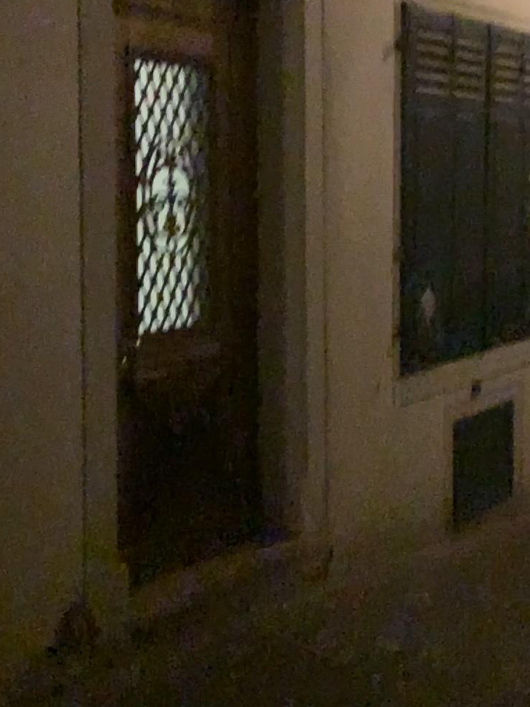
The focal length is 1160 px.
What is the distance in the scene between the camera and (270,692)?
4253 millimetres

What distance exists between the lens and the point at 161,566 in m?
4.95

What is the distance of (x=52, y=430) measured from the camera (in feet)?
13.7

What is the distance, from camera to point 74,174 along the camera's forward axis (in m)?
4.13

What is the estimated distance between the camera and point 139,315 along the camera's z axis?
16.1ft
